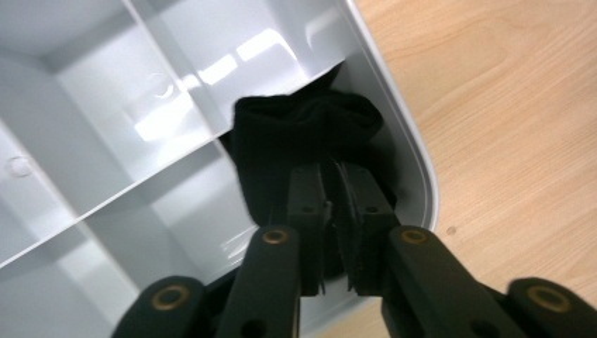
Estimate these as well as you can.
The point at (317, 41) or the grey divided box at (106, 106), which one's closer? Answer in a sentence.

That's the point at (317, 41).

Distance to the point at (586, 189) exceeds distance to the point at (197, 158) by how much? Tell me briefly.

Close to 3.6 cm.

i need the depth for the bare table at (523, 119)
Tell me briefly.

Looks like 19.0 cm.

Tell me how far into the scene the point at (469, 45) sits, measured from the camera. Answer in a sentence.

It's about 17.8 cm away.

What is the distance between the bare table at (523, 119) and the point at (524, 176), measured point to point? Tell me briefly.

approx 3.8 cm

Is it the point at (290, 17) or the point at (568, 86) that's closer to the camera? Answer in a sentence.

I'd say the point at (290, 17).

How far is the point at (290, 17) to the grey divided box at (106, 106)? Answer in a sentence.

My estimate is 10.7 cm.

